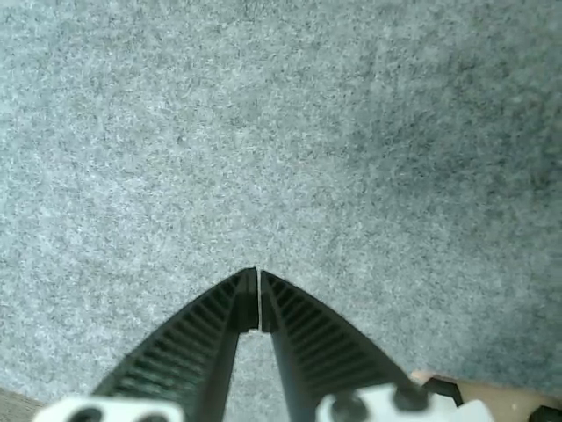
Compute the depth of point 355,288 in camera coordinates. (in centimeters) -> 21.0cm
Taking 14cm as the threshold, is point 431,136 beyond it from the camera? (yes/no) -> Yes
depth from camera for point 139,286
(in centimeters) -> 23.6cm
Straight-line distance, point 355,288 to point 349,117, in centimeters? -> 8.9cm
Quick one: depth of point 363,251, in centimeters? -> 20.6cm
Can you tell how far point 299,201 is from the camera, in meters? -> 0.209m
